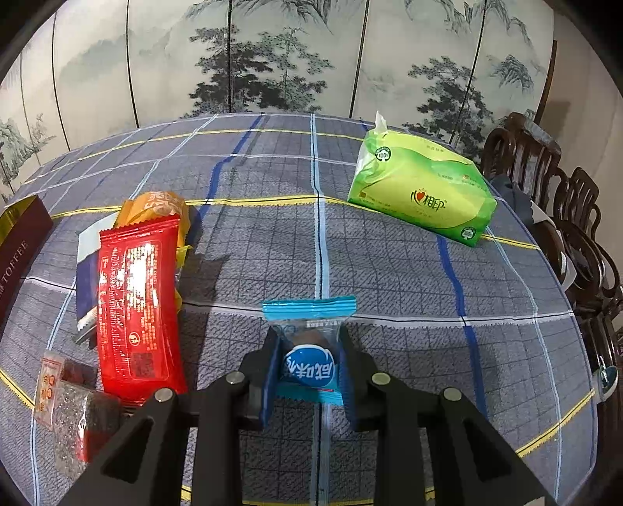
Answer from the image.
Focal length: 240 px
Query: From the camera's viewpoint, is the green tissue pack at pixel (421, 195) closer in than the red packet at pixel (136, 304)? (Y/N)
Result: N.
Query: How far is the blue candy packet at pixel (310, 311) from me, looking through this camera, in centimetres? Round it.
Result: 11
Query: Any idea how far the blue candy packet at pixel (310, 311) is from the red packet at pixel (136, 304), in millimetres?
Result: 90
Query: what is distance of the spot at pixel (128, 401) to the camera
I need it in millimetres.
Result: 86
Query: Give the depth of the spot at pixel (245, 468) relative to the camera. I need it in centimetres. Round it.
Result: 8
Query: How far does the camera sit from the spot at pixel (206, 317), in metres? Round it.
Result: 0.13
